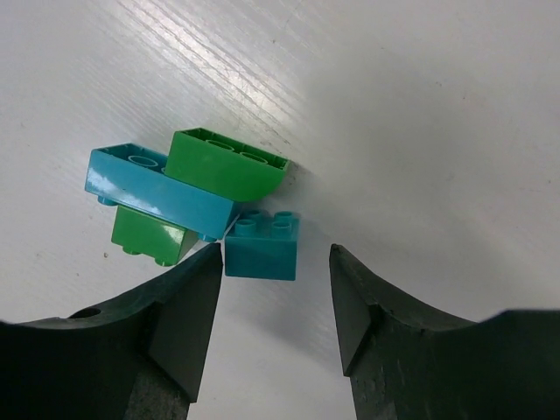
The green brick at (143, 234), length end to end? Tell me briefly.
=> I'd say 3.3cm.
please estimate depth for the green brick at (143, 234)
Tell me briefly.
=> Approximately 14.9cm.
